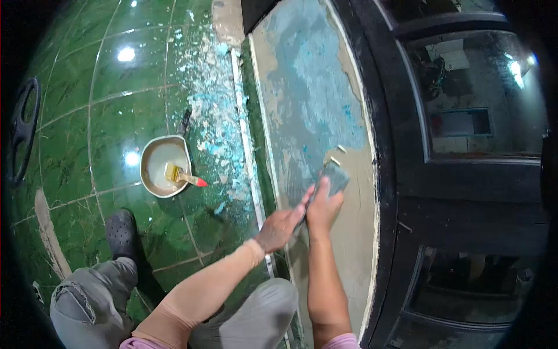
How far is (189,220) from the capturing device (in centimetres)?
54.0

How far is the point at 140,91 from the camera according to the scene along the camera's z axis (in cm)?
42.1

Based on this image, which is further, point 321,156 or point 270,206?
point 270,206

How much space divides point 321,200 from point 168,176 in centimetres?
44.8

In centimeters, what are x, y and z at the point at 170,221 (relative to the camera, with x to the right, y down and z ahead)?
(-36.6, 15.0, 50.3)

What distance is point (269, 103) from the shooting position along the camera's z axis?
53.8cm

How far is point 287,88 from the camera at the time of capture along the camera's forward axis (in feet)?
1.481

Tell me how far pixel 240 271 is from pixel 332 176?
0.905 ft

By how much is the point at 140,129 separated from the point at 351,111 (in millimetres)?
602

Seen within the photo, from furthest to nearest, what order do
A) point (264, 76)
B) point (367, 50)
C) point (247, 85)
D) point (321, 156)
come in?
1. point (247, 85)
2. point (264, 76)
3. point (321, 156)
4. point (367, 50)

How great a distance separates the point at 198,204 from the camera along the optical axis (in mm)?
561

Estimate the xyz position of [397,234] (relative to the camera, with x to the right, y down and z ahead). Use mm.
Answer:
(244, 120, 303)

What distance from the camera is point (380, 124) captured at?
29.1 cm

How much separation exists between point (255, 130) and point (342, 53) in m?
0.423

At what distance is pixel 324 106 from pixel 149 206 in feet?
1.944

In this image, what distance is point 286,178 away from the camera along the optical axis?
55.7cm

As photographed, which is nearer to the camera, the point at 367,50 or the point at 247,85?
the point at 367,50

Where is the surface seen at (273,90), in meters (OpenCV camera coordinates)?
(-0.021, -0.264, 0.506)

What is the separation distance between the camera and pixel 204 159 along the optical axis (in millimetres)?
572

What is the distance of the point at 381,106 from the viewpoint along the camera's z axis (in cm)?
27.9

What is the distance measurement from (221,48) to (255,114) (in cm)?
33.3

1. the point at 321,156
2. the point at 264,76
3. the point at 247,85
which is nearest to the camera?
the point at 321,156

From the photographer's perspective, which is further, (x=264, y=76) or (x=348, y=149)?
(x=264, y=76)
